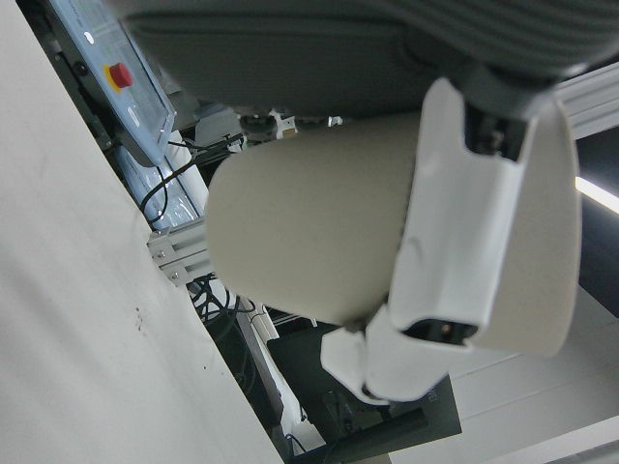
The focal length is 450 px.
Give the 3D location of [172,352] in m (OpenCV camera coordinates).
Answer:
(-0.149, 0.132, 0.481)

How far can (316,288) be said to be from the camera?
110 millimetres

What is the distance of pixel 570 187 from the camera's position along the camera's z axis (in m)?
0.091

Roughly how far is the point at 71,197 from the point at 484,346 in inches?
15.29

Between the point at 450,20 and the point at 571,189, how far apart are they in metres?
0.051

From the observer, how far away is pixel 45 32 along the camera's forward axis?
0.503 metres

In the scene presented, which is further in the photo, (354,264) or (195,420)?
(195,420)

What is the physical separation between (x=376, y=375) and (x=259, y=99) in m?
0.066

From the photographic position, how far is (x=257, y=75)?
86 millimetres

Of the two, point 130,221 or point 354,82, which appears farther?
point 130,221

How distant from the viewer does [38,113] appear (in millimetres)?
388

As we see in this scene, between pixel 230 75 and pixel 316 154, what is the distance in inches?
1.23

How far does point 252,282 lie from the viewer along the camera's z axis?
0.399 feet

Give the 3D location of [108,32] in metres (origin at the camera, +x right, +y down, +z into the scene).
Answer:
(-0.274, -0.268, 0.604)

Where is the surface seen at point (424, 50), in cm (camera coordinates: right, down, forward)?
(1.9, -3.0, 7.5)

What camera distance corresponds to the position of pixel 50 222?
353mm

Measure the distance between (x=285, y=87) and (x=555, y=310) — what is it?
0.075m

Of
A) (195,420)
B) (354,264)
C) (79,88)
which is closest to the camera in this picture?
(354,264)

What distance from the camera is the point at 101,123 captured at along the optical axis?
0.556 meters

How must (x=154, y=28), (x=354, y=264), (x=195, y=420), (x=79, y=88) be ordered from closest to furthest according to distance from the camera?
(x=154, y=28) < (x=354, y=264) < (x=195, y=420) < (x=79, y=88)

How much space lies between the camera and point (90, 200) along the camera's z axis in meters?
0.424

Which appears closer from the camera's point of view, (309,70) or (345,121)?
(309,70)
